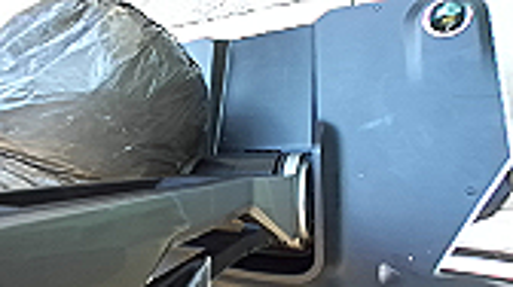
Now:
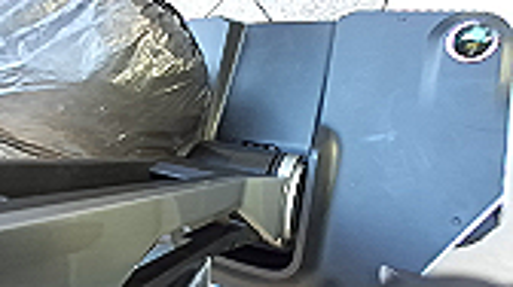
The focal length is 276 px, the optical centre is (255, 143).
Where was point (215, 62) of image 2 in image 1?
[205, 81]
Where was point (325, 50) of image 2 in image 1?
[308, 51]
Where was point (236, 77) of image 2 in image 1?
[228, 93]
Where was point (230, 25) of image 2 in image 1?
[215, 44]
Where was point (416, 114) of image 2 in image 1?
[408, 94]
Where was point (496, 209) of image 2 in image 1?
[507, 172]
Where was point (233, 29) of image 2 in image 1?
[218, 47]
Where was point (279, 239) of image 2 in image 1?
[296, 239]
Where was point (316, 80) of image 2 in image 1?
[305, 81]
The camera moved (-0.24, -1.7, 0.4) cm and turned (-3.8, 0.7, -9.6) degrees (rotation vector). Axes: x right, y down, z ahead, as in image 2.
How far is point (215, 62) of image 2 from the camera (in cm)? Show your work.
In image 1: (205, 81)
Lens distortion: small
Corrected for the turn = (205, 81) rotated by (3.8, -0.7, 9.6) degrees = (213, 53)
Parallax in y = 53 − 62 = -9 px, too small to triangulate
Estimated depth ≈ 54.1 cm
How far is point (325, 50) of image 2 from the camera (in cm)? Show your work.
In image 1: (308, 51)
Lens distortion: small
Corrected for the turn = (308, 51) rotated by (3.8, -0.7, 9.6) degrees = (322, 41)
Parallax in y = 41 − 50 = -9 px, too small to triangulate
Estimated depth ≈ 48.6 cm
